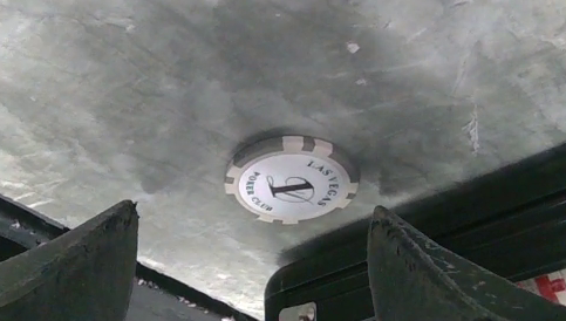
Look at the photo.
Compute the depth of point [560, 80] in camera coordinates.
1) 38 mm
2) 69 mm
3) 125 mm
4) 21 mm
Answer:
3)
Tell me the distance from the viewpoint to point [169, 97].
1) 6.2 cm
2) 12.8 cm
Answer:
2)
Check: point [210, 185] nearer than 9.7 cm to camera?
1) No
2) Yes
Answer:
1)
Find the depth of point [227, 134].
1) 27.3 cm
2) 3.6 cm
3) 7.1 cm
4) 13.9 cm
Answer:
4)
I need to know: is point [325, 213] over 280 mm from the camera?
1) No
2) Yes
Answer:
1)
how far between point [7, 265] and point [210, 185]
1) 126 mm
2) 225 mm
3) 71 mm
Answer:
3)
